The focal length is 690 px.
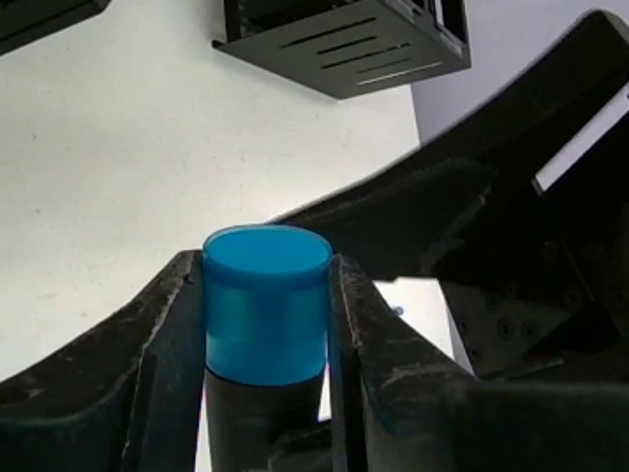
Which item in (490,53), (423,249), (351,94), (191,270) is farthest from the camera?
(490,53)

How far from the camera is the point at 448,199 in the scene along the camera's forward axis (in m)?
0.197

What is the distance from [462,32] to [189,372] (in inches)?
20.66

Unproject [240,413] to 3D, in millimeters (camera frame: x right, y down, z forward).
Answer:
(-17, 39, 157)

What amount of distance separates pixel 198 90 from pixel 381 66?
0.540 ft

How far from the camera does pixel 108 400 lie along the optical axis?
0.235ft

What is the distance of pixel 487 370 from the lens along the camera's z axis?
0.704ft

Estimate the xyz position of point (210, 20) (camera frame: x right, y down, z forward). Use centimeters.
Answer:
(-7.5, -15.7, 49.1)

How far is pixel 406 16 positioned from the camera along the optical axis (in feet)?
1.528

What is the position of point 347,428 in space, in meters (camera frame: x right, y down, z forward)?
(0.004, 0.021, 0.078)

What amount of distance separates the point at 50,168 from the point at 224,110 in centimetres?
16.5

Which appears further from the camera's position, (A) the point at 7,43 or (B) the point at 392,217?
(A) the point at 7,43

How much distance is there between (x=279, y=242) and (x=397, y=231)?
0.065m

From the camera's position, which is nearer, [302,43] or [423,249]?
[423,249]

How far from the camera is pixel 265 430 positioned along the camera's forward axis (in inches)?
6.37

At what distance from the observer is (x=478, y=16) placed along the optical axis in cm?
83.4

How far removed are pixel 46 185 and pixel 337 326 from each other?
0.288 m

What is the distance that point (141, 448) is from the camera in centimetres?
7.8

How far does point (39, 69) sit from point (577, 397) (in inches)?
14.58

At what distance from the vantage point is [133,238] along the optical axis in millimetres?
402

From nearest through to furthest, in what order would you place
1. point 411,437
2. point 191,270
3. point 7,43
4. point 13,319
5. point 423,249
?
point 411,437, point 191,270, point 423,249, point 7,43, point 13,319

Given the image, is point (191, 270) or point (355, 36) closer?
point (191, 270)

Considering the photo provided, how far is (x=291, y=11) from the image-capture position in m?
0.464
